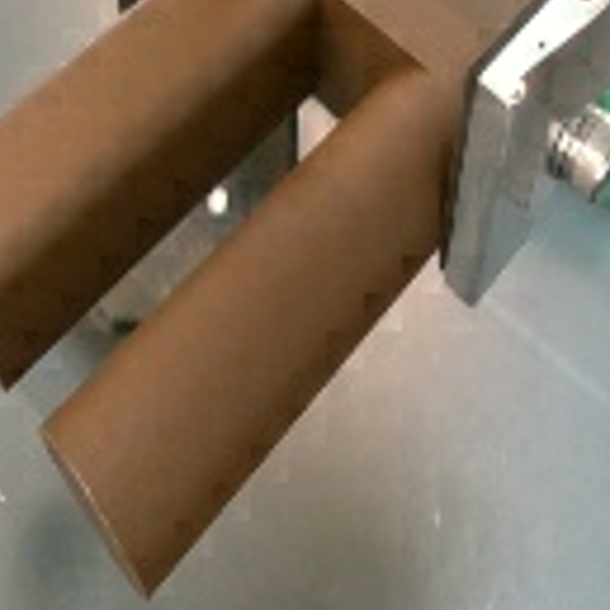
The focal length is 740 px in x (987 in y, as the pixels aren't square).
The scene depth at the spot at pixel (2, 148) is 124 mm.
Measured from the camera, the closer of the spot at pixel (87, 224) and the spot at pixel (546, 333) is the spot at pixel (87, 224).
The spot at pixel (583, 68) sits 105 mm from the camera.
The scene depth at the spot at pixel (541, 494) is 281 mm.
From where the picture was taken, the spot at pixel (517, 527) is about 274 mm away.
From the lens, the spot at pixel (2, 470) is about 288 mm away.
